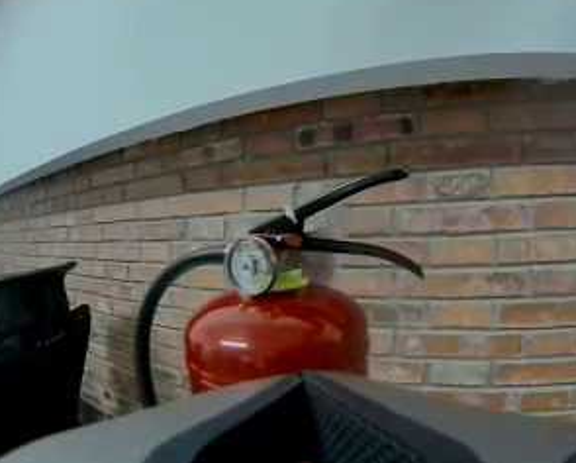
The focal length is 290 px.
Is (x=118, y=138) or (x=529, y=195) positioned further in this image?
(x=118, y=138)

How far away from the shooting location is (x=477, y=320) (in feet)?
1.537

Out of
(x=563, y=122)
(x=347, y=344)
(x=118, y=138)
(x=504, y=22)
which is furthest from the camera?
(x=118, y=138)

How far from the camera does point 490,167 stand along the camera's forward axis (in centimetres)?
44.9

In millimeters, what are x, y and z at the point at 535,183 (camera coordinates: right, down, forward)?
(430, -83, 418)

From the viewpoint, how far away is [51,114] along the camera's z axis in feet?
2.403

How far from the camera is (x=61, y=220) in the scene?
98.6 cm

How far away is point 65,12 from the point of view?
27.85 inches

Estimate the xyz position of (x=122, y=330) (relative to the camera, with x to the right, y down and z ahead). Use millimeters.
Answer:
(-526, 315, 854)

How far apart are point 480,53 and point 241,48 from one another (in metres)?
0.376

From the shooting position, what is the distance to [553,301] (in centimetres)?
41.1

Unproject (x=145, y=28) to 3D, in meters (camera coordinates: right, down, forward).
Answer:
(-0.318, -0.447, 0.546)

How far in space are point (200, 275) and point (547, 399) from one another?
799 mm

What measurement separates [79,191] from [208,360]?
3.417 ft

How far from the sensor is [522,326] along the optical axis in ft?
1.426

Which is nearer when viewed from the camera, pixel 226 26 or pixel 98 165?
pixel 226 26

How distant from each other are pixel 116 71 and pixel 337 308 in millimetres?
732

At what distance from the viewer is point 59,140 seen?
714 mm

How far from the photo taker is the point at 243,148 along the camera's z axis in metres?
0.642

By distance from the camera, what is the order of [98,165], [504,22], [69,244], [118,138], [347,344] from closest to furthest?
[347,344] < [504,22] < [118,138] < [98,165] < [69,244]

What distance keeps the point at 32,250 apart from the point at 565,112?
6.060 ft

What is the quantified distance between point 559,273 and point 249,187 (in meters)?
0.632

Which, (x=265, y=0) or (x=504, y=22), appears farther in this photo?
(x=265, y=0)
